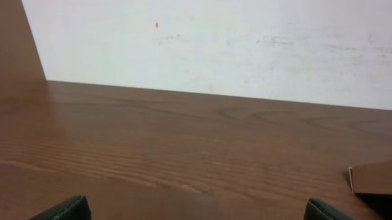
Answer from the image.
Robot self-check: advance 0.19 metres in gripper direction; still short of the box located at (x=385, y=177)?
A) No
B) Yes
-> A) No
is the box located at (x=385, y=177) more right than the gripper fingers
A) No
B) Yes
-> B) Yes
